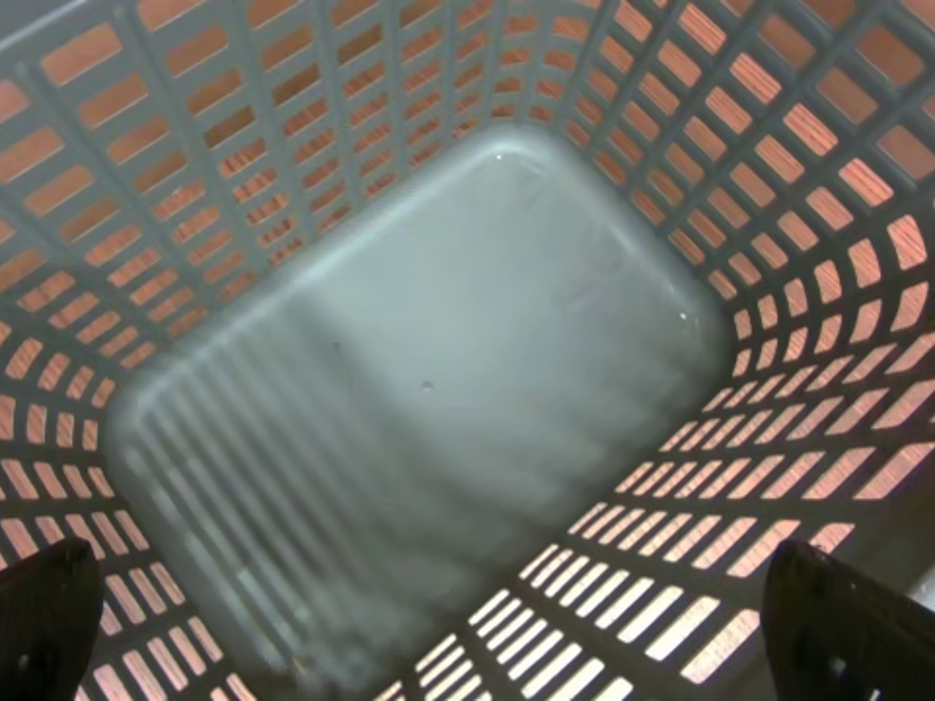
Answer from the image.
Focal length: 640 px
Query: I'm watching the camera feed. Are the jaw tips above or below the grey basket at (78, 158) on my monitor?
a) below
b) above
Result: a)
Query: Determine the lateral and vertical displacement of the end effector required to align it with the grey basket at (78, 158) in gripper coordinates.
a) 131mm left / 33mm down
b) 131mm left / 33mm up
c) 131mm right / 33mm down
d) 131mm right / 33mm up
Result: b)
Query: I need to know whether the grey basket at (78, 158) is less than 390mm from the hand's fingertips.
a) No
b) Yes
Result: b)
